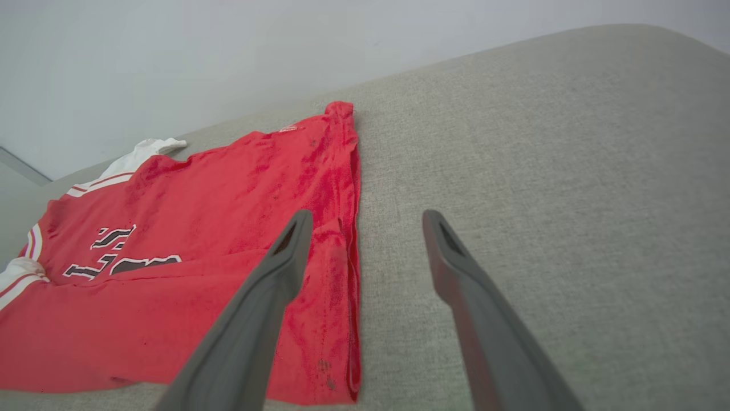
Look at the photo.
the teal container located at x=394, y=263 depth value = teal container not found
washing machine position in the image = no washing machine in view
